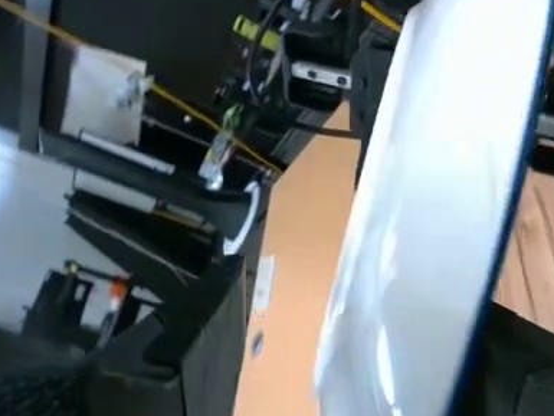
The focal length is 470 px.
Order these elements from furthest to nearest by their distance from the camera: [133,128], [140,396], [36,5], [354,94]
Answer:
[133,128] > [36,5] > [354,94] > [140,396]

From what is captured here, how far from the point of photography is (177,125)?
377.0 centimetres

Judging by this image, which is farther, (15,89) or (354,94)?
(15,89)

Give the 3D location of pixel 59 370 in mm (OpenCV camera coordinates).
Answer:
(-18, 13, 38)

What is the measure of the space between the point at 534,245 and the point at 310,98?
1.443 ft

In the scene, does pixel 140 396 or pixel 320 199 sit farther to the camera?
pixel 320 199

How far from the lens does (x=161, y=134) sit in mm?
3811

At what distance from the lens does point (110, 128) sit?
380.6 centimetres

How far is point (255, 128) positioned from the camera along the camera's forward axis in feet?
8.968

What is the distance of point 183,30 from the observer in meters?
3.219

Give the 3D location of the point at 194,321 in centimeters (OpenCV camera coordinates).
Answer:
(-1.3, 1.8, 7.2)

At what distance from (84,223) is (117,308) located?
100.5 cm

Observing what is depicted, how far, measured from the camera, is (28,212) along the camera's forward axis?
3757 mm

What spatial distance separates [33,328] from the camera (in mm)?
2870

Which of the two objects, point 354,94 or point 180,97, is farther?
point 180,97

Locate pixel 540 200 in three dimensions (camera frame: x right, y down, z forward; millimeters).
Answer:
(348, -10, 614)

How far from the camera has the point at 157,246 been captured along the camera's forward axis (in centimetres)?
378.4

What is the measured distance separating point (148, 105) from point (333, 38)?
3.623 metres

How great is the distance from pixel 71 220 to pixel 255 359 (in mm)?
2781

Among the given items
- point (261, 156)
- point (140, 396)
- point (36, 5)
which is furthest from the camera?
point (36, 5)

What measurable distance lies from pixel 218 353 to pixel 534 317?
0.594 meters

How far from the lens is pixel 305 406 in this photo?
0.990 metres

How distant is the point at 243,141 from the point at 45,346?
1759mm
